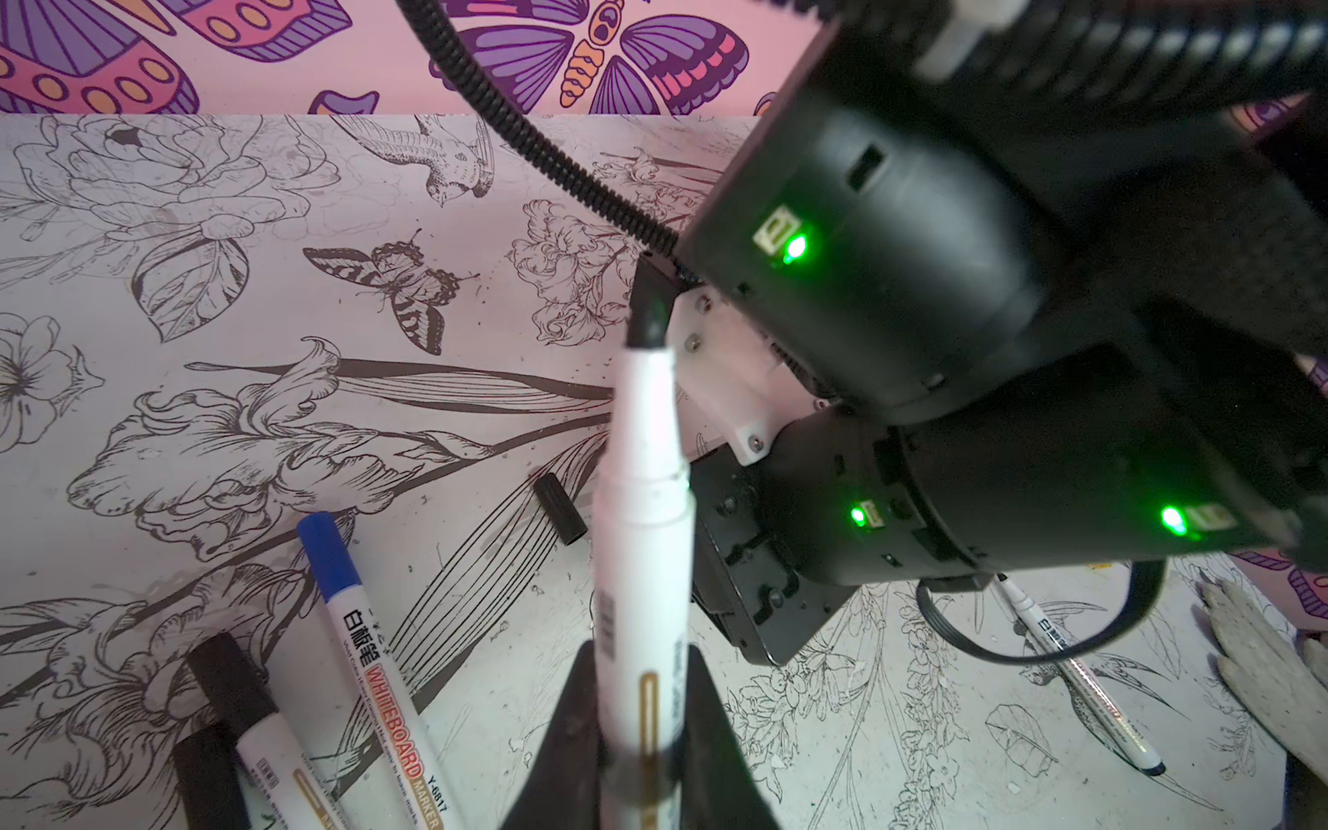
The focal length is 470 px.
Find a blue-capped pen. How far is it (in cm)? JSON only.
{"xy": [374, 668], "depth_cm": 17.8}
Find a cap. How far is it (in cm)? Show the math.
Position in the image: (559, 510)
Endpoints: (541, 476), (577, 539)
Size in the image = sqrt((577 - 541)**2 + (539 - 476)**2) = 73 px
Real size ~ 3.6 cm
Distance = focal length * real size / size in the image = 470 * 3.6 / 73 = 23.2 cm
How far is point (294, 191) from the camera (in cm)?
29.0
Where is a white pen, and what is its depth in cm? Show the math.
Position in the image: (642, 547)
Endpoints: (592, 542), (694, 547)
Size in the image = sqrt((694 - 592)**2 + (547 - 542)**2) = 102 px
Real size ~ 1.3 cm
Distance = focal length * real size / size in the image = 470 * 1.3 / 102 = 6.0 cm
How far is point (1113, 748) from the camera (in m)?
0.291
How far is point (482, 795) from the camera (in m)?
0.181
